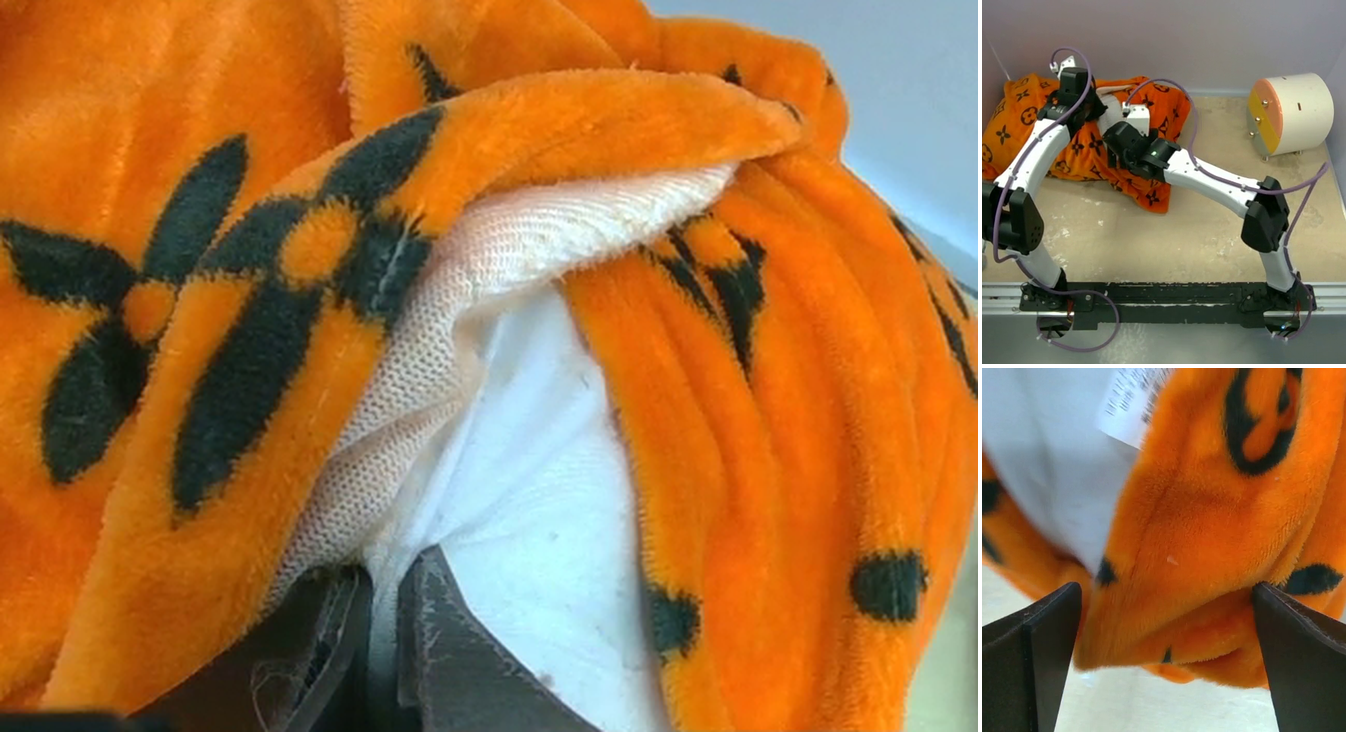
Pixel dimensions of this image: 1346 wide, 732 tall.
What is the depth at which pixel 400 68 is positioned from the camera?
17.0 cm

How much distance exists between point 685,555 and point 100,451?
103 mm

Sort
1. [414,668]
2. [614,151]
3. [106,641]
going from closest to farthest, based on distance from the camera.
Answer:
[414,668] → [106,641] → [614,151]

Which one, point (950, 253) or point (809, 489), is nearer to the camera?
point (809, 489)

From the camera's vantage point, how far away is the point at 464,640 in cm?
9.6

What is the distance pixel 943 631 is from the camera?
0.546 m

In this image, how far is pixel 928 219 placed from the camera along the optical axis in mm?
583

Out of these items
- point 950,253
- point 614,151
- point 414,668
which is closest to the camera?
point 414,668

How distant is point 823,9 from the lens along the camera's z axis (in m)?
0.428

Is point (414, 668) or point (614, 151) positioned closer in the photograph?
point (414, 668)

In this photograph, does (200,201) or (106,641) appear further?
(200,201)

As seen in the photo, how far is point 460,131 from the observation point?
0.138 metres

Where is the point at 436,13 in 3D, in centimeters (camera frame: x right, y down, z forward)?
(-1.1, -6.9, 17.6)

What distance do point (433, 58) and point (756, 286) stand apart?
77 millimetres

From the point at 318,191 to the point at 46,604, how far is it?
0.081m

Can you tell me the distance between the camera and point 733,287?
0.178 metres

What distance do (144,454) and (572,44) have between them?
0.120 metres

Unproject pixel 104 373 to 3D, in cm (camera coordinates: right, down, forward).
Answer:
(-6.8, 0.1, 15.3)

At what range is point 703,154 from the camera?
169mm

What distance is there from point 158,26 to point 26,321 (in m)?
0.065

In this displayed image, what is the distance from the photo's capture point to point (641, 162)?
16.1 cm

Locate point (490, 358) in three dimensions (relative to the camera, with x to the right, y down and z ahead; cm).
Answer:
(0.0, -0.1, 14.9)

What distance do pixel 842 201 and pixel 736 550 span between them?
80 mm
